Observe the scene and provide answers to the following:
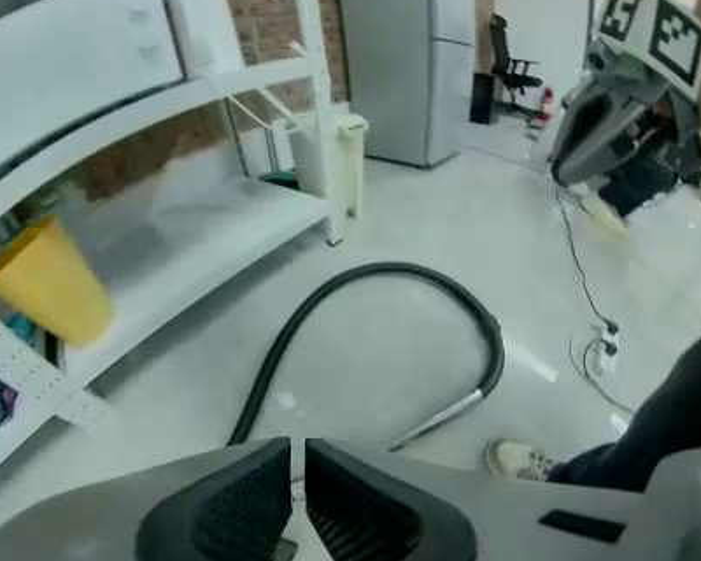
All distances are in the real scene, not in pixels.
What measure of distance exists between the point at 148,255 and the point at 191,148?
21.89 inches

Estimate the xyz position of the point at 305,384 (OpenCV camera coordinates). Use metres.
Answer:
(-0.099, 0.243, 0.581)

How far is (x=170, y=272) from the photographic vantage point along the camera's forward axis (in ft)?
2.068

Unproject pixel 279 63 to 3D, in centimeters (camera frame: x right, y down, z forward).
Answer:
(-13.9, -50.0, 51.2)

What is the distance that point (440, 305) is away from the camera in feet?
2.461

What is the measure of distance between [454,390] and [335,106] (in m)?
1.566

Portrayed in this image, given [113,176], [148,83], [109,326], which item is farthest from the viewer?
[113,176]

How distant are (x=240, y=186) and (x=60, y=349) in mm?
858

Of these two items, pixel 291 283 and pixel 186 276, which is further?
pixel 291 283

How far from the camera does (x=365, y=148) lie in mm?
1589

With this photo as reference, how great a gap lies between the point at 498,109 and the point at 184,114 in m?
2.928

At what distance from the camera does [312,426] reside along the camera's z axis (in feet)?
1.674

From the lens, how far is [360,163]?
96.2 cm

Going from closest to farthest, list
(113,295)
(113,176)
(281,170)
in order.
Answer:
(113,295), (113,176), (281,170)

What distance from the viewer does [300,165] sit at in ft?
3.006

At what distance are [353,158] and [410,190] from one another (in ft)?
1.476

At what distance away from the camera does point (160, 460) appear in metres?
0.426

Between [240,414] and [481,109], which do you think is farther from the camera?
[481,109]

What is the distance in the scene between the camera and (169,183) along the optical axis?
3.066 feet

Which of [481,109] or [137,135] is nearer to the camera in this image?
[137,135]

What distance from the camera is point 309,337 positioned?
2.228 feet

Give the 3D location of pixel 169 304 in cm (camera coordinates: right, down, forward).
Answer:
(-44.1, 5.1, 55.5)

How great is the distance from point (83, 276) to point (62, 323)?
122 mm
